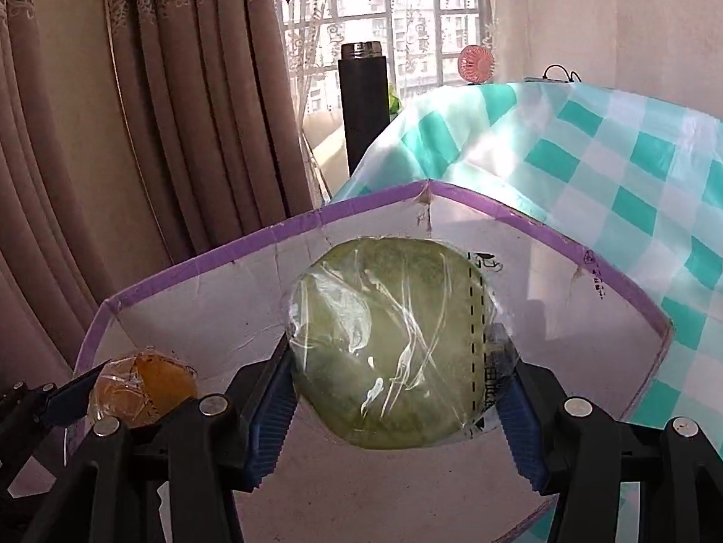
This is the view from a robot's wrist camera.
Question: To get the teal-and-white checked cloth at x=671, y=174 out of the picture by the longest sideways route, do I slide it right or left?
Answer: Left

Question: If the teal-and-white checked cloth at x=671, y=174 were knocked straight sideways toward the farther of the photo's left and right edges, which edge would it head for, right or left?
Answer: Left

